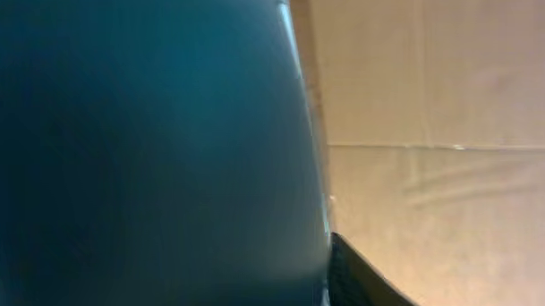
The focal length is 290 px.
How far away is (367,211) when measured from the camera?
54.3 cm

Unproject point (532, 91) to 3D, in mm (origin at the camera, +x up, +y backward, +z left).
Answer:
(73, -349, -309)

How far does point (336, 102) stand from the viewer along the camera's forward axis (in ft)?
1.70

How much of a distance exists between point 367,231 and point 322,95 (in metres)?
0.27

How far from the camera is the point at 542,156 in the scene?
0.36 m

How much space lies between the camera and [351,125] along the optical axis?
0.51 metres

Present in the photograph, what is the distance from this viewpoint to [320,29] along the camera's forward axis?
0.49 m

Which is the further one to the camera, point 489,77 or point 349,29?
point 349,29

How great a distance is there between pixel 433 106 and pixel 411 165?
0.10 m

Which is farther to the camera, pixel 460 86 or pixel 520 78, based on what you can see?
pixel 460 86

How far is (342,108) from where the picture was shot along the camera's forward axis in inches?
20.23

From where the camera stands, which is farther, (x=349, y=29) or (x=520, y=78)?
(x=349, y=29)

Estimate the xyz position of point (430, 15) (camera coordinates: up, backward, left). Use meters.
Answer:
(0.184, -0.389, -0.211)

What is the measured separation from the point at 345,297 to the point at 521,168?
440 mm

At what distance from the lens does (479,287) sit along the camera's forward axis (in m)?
0.46

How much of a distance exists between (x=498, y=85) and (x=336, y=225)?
1.198ft

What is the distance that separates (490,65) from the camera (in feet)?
1.20

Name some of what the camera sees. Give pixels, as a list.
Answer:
- blue plate (145, 154)
